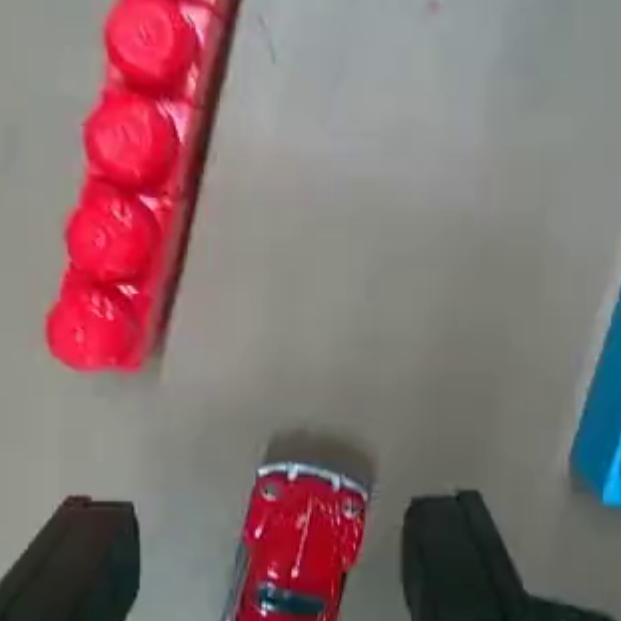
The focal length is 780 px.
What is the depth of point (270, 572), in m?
0.276
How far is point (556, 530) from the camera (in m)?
0.318
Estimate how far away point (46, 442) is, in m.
0.314
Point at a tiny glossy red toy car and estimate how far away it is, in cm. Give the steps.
Location: (304, 520)
Edge pixels: (232, 590), (337, 616)
Size in the image = √((337 − 232)² + (616 − 590)²) = 108 px
True size ≈ 3.9 cm
Distance = focal length × true size ÷ size in the image = 780 × 3.9 ÷ 108 = 28.2 cm
